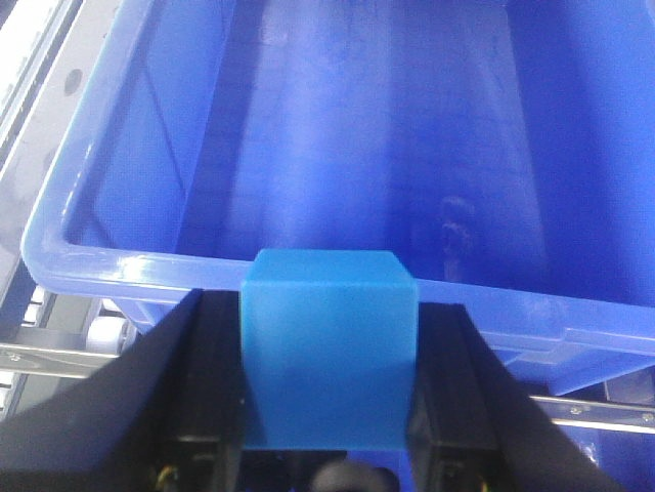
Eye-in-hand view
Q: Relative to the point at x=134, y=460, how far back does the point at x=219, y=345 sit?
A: approx. 3.0 cm
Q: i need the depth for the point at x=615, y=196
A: approx. 35.2 cm
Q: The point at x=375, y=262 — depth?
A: approx. 11.4 cm
